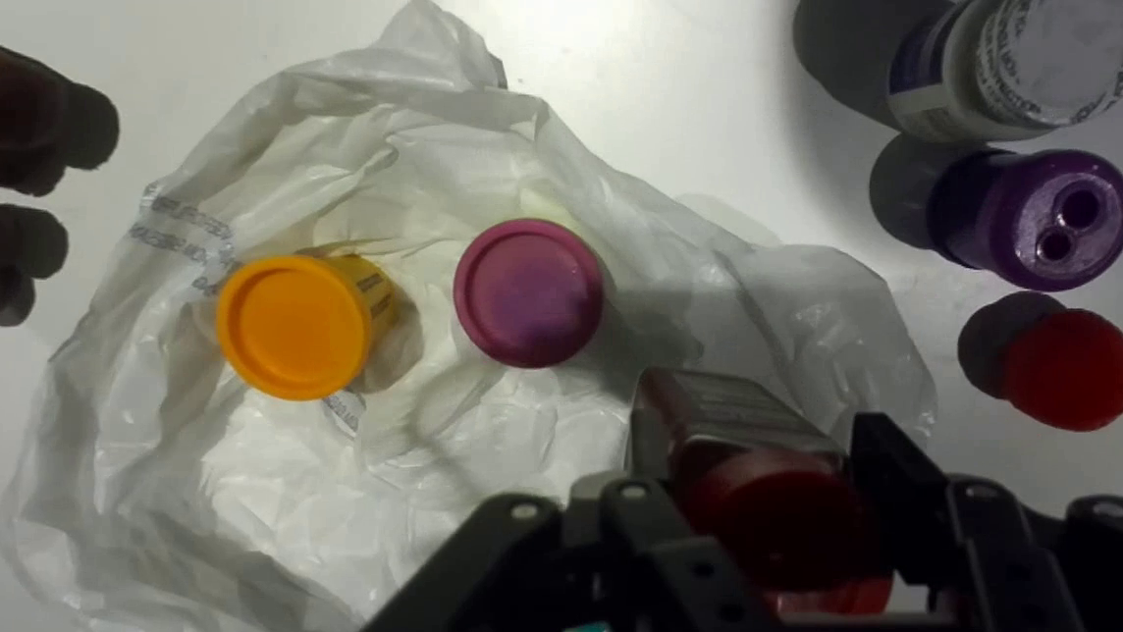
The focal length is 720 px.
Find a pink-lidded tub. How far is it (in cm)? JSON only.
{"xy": [529, 292], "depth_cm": 24.5}
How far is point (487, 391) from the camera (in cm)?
30.2
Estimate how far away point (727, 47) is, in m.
0.271
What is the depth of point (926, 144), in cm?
27.8
